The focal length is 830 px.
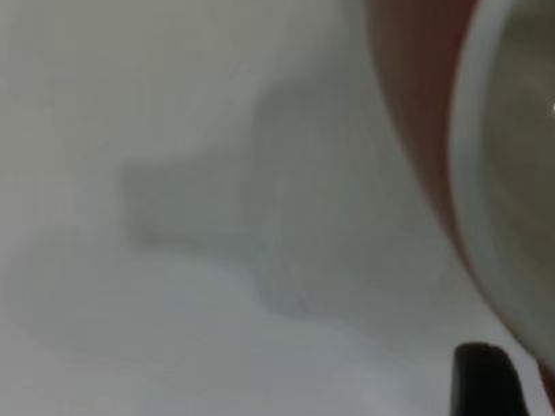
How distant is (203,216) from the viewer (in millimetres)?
202

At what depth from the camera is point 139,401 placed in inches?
9.03

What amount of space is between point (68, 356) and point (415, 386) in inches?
3.58

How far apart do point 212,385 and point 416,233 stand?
0.231 feet

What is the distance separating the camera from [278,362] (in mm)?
219

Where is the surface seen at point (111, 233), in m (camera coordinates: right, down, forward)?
(-0.040, 0.006, 0.206)

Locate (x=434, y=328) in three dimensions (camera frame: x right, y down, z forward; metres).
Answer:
(0.040, 0.031, 0.210)

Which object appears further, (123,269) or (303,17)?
(123,269)

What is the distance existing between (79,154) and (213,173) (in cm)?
3.1

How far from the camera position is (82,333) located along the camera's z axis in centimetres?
22.1

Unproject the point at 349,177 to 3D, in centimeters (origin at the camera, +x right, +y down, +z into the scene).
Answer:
(1.7, -0.7, 19.3)

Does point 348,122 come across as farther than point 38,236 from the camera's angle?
No

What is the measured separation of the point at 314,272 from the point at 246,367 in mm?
35

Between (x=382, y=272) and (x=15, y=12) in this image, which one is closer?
(x=15, y=12)

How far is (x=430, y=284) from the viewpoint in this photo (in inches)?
8.04

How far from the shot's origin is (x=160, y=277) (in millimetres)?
211

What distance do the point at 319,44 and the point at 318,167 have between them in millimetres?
29

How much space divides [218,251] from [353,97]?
2.03 inches

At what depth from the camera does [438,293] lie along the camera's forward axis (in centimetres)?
20.5

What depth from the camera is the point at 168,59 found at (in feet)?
0.607

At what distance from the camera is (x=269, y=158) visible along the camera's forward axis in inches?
7.61
